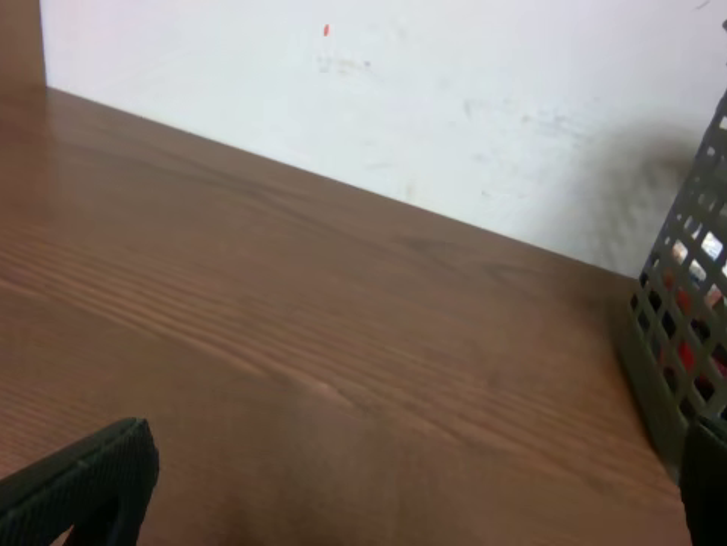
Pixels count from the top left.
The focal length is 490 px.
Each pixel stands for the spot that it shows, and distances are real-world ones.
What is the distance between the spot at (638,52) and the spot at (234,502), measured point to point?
As the crow flies, the spot at (638,52) to the spot at (234,502) is 54.1 centimeters.
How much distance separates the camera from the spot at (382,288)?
The spot at (382,288) sits 45.0 centimeters from the camera.
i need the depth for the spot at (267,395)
The depth of the spot at (267,395) is 31.6 centimeters.
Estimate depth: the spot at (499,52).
The camera depth at the spot at (499,52) is 51.8 centimeters.
